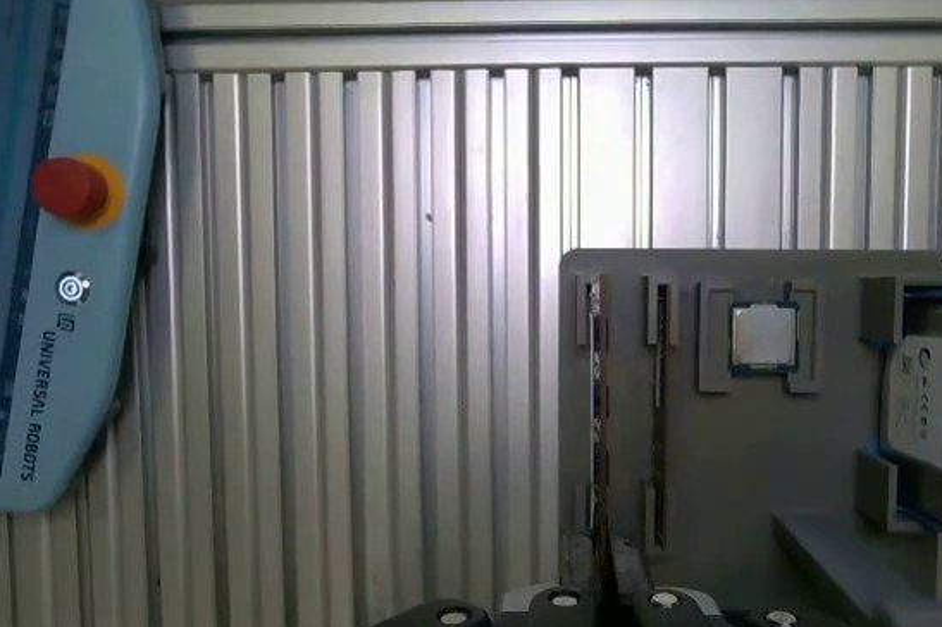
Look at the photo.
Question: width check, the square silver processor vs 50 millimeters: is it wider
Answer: No

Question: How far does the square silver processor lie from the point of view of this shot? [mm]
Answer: 348 millimeters

